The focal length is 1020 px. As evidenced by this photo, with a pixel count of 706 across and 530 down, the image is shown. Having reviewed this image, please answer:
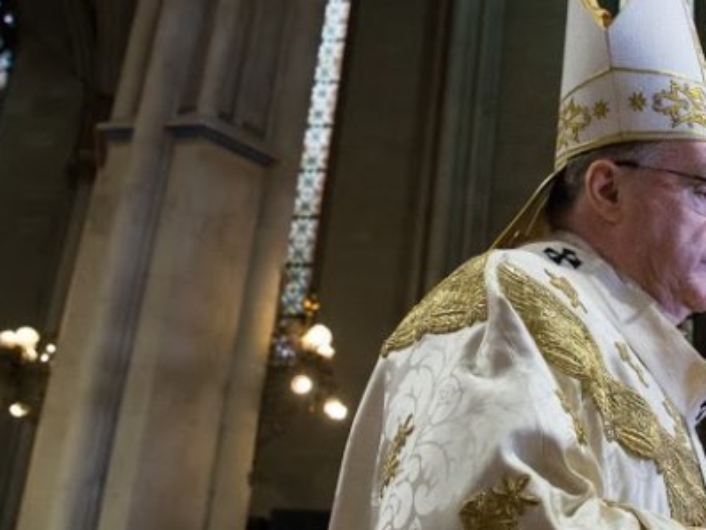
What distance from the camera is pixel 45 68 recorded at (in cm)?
1596

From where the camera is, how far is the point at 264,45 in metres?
7.30

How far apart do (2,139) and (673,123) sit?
15.0 m

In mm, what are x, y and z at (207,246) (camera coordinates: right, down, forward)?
(-922, -118, 6655)

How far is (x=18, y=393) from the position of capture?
8.95 meters

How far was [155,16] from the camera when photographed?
7362mm

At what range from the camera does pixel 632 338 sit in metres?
1.55

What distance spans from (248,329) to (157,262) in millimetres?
715

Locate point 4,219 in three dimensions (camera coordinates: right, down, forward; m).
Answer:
(-4.85, -0.63, 14.87)

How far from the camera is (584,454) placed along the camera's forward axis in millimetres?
1200

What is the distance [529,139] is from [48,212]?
691 cm

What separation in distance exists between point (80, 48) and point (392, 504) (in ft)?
47.9

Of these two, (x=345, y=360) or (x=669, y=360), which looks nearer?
(x=669, y=360)

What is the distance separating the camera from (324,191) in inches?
487

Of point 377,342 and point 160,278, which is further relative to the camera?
point 377,342

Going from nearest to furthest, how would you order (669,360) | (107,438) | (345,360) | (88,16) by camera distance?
(669,360) < (107,438) < (345,360) < (88,16)

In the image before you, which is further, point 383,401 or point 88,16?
point 88,16

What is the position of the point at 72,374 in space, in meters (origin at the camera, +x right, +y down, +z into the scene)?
(-1.72, 0.68, 6.50)

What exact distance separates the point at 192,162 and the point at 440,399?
5639 millimetres

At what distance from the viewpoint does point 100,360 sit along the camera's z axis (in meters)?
6.31

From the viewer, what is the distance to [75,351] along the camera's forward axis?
6530mm

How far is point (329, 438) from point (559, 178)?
9.65 m

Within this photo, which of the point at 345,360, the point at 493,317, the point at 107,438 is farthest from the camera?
the point at 345,360
